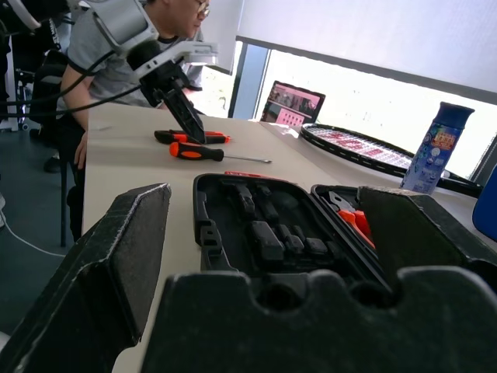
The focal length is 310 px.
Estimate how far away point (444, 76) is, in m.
0.738
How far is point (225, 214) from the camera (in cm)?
32.3
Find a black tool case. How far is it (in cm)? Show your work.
Location: (259, 227)
Edge pixels: (194, 223), (355, 235)
Span in the image = sqrt((355 - 194)^2 + (235 - 223)^2) = 161 px
Actual span: about 15.8 cm
Distance = focal length * actual span / span in the image = 310 * 15.8 / 161 = 30.4 cm
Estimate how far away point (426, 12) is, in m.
0.768
